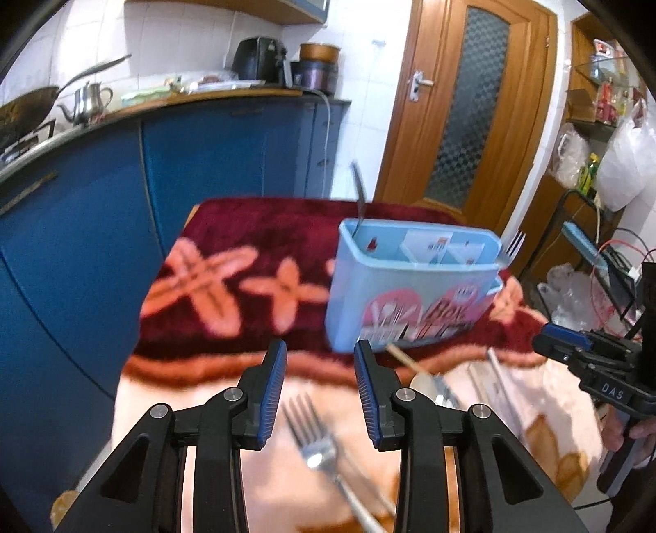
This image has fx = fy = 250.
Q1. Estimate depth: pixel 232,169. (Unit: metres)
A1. 0.703 metres

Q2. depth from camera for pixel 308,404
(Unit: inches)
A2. 7.4 inches

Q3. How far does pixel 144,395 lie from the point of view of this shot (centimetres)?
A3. 16.2 centimetres

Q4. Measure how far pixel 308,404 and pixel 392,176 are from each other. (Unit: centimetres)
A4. 138.4 centimetres

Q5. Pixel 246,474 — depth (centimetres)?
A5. 13.7 centimetres

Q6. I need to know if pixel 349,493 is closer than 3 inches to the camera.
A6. No

